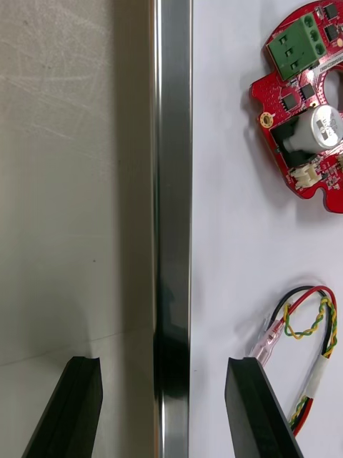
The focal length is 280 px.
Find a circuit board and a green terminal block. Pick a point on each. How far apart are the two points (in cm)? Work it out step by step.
Circuit board: pixel (279, 101), depth ≈ 11.6 cm
Green terminal block: pixel (303, 44), depth ≈ 11.0 cm
Difference across the image ≈ 2.1 cm
Depth difference = 11.6 − 11.0 = 0.6 cm
Straight-line distance = √(difference across the image² + depth difference²) = √(2.1² + 0.6²) = 2.2 cm
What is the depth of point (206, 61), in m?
0.11
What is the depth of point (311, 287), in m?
0.14
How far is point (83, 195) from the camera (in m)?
0.10
